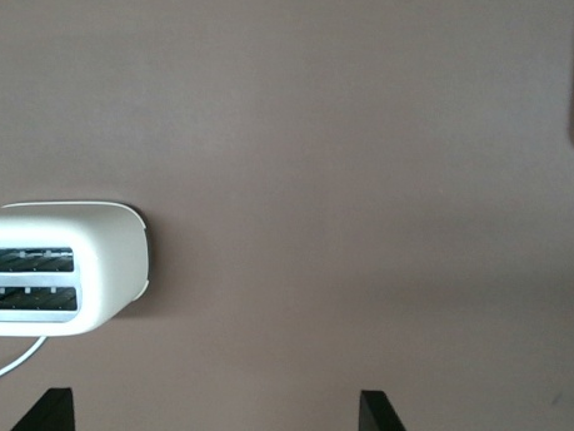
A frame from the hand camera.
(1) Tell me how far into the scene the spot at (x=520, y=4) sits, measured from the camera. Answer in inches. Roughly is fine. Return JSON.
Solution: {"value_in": 24}
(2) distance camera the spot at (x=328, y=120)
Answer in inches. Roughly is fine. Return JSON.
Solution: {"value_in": 24}
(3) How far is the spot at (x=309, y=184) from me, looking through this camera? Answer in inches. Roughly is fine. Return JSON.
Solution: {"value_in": 25}
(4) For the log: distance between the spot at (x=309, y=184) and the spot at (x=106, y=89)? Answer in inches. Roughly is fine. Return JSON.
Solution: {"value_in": 11}
